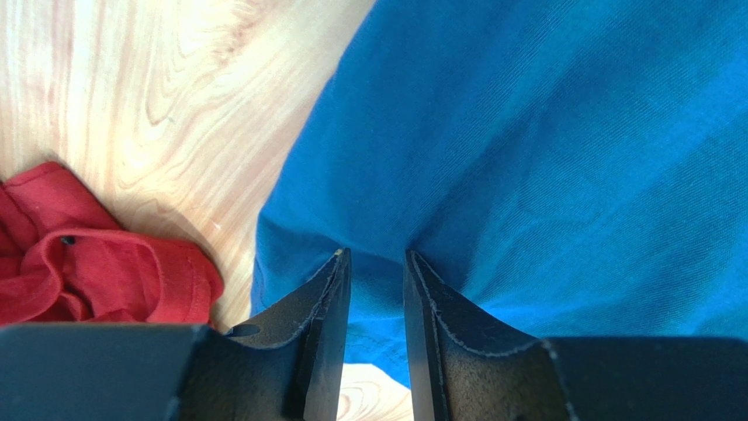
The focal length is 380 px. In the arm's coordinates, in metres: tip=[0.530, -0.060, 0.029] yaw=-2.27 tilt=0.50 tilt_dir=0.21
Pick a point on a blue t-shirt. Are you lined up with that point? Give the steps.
Blue t-shirt: at (520, 145)
Going straight down, the gripper lands at: (380, 258)
Error right in the picture ≈ 0.042 m
Error up in the picture ≈ 0.052 m
Picture right, in the arm's axes = (cos(yaw), sin(yaw)) = (cos(-2.27), sin(-2.27)) = (-0.644, -0.765)
Picture up, in the arm's axes = (-sin(yaw), cos(yaw)) = (0.765, -0.644)
Move = error right × picture right + error up × picture up = 0.042 × (-0.644, -0.765) + 0.052 × (0.765, -0.644) = (0.013, -0.066) m
Goal = tip + move = (0.530, -0.060) + (0.013, -0.066) = (0.543, -0.126) m
Length of the move = √(0.013² + (-0.066)²) = 0.067 m
Lined up (within 0.02 m)? 0.067 ≥ 0.02, so no
